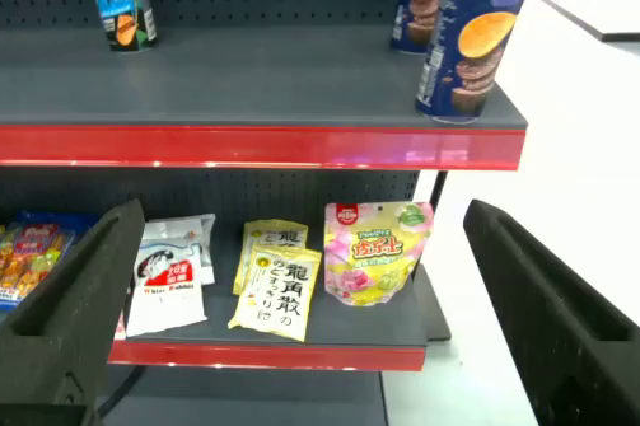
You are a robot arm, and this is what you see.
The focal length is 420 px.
Query: What are the camera-frame x, y, z coordinates of the white sachet, in millimetres? The axes are x forward, y left, z up.
Result: [752, 181, -76]
Query: Along the camera axes (x forward, y left, z up), how far is the pink-and-green pouch from the camera in each direction? Give signed values in millimetres.
Result: [689, -174, -34]
